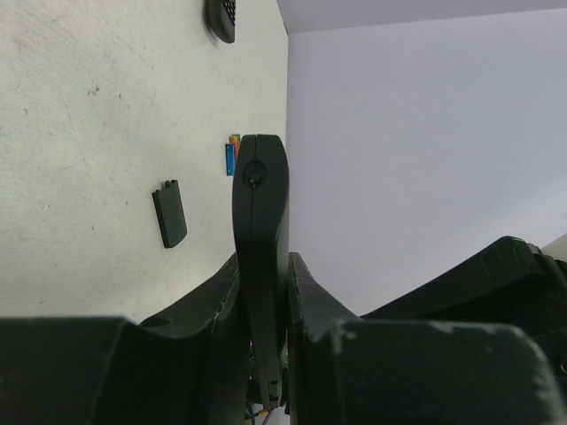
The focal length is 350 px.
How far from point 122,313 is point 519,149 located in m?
0.85

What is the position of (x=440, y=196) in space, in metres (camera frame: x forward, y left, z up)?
(0.797, -0.366, 0.047)

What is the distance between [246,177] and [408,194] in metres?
0.80

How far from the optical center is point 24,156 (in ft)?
0.60

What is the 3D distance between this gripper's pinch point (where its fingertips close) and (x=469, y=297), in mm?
98

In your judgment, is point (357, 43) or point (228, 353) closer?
point (228, 353)

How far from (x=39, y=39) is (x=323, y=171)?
0.71 meters

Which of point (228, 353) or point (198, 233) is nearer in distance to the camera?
point (228, 353)

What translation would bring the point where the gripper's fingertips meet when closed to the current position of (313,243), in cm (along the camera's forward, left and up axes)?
(70.4, -8.2, -4.8)

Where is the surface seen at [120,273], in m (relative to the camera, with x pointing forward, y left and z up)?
(0.261, 0.121, -0.043)

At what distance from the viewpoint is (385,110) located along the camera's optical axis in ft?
2.76

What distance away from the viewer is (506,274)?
15.7 centimetres

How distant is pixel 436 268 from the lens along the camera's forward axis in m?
0.79

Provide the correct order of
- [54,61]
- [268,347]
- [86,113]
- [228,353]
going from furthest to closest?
[86,113]
[54,61]
[268,347]
[228,353]

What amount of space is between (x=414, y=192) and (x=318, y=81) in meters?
0.37

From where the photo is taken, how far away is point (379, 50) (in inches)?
33.78

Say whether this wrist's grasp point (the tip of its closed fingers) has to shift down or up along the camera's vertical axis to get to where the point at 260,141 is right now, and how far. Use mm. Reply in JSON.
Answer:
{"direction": "up", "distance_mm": 35}

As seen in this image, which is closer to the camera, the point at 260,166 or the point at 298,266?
the point at 260,166

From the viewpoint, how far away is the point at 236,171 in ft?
0.26

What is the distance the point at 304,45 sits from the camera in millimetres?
902

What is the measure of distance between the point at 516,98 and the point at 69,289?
925 mm

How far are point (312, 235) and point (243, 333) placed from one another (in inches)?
29.86

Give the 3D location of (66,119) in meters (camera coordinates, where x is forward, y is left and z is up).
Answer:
(0.210, 0.131, 0.059)

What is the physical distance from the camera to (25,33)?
7.20 inches

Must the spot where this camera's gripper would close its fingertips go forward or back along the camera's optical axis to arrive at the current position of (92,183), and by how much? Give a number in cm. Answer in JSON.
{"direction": "forward", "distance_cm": 8.2}

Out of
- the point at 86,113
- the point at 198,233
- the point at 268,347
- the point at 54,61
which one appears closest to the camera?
the point at 268,347

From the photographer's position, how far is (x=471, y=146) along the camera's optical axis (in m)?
0.79
